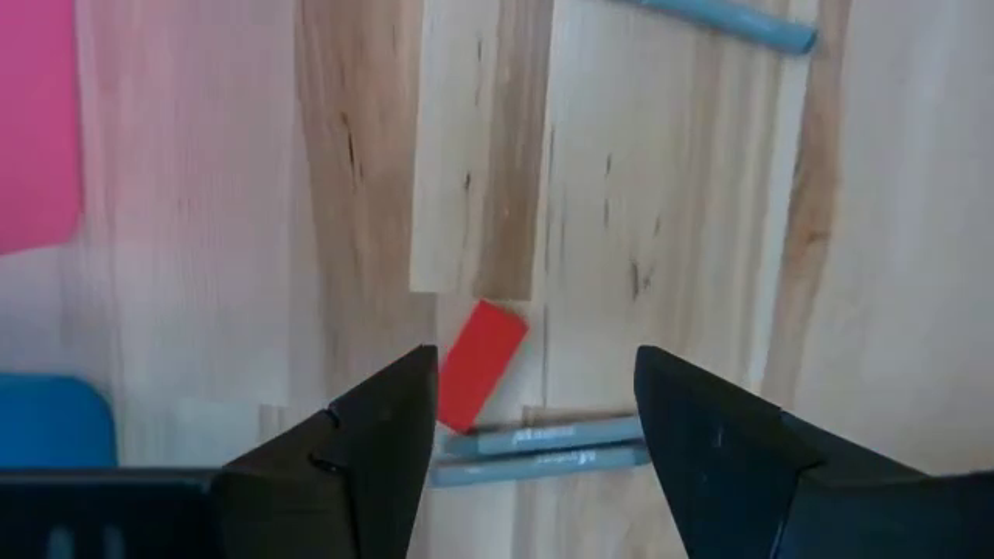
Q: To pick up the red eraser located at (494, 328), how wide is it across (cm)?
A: 2.0 centimetres or so.
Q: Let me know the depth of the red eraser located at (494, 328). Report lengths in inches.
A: The camera is 7.1 inches from the red eraser located at (494, 328).
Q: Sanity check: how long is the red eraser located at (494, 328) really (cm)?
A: close to 4.7 centimetres
